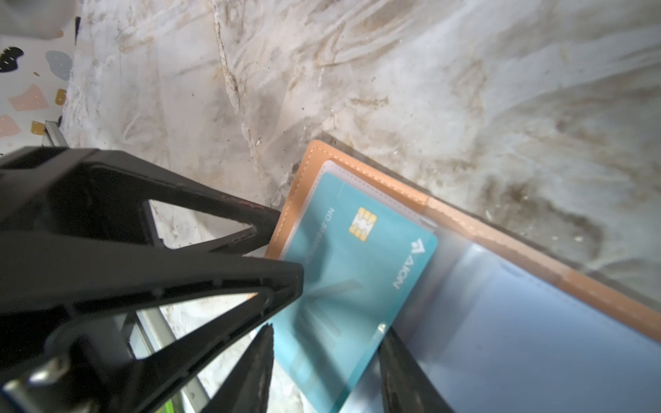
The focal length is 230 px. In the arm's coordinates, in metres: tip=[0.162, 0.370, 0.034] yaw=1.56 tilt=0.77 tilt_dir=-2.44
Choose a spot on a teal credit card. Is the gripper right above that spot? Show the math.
Teal credit card: pixel (357, 272)
Going straight down, the gripper lands at: (329, 332)
Offset right in the picture ≈ 0.013 m
Offset up in the picture ≈ 0.025 m
Picture right, in the arm's axes = (cos(yaw), sin(yaw)) = (cos(1.56), sin(1.56)) = (0.011, 1.000)
Picture up, in the arm's axes = (-sin(yaw), cos(yaw)) = (-1.000, 0.011)
Move = offset right × picture right + offset up × picture up = 0.013 × (0.011, 1.000) + 0.025 × (-1.000, 0.011) = (-0.025, 0.013) m
Target = tip + move = (0.162, 0.370) + (-0.025, 0.013) = (0.137, 0.383) m
Distance to move = √((-0.025)² + 0.013²) = 0.028 m
Lined up (within 0.02 m)? 0.028 ≥ 0.02, so no
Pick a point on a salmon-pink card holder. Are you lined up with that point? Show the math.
Salmon-pink card holder: pixel (465, 221)
Going straight down, the gripper lands at: (329, 332)
Offset right in the picture ≈ 0.051 m
Offset up in the picture ≈ 0.044 m
Picture right, in the arm's axes = (cos(yaw), sin(yaw)) = (cos(1.56), sin(1.56)) = (0.011, 1.000)
Picture up, in the arm's axes = (-sin(yaw), cos(yaw)) = (-1.000, 0.011)
Move = offset right × picture right + offset up × picture up = 0.051 × (0.011, 1.000) + 0.044 × (-1.000, 0.011) = (-0.043, 0.051) m
Target = tip + move = (0.162, 0.370) + (-0.043, 0.051) = (0.119, 0.421) m
Distance to move = √((-0.043)² + 0.051²) = 0.067 m
Lined up (within 0.02 m)? 0.067 ≥ 0.02, so no
